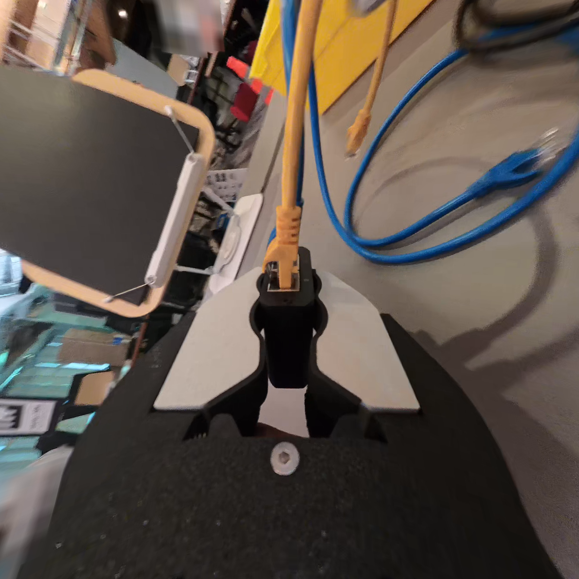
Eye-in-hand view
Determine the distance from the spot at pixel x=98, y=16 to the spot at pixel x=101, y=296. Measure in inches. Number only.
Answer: 314.2
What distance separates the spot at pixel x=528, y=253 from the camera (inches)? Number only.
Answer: 4.7
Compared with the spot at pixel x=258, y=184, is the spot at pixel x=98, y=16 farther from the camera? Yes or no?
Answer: Yes
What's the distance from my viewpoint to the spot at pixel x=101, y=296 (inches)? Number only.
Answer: 15.0
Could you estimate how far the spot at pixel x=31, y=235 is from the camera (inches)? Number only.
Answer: 15.1
